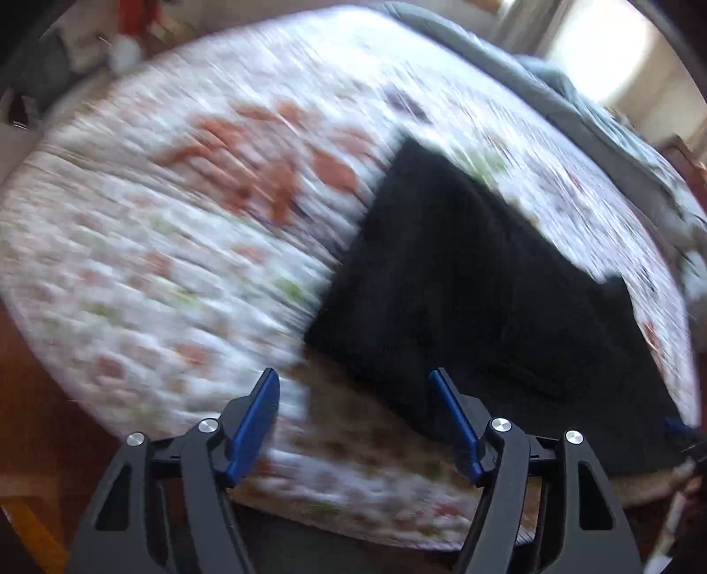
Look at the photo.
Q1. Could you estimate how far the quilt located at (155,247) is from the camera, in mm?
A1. 132

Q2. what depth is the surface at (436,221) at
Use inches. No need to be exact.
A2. 7

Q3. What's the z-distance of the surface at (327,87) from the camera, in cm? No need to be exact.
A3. 26

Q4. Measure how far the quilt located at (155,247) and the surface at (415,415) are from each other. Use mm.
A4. 179

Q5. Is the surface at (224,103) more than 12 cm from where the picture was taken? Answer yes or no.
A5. yes

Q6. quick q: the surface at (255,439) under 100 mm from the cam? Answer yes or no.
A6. yes

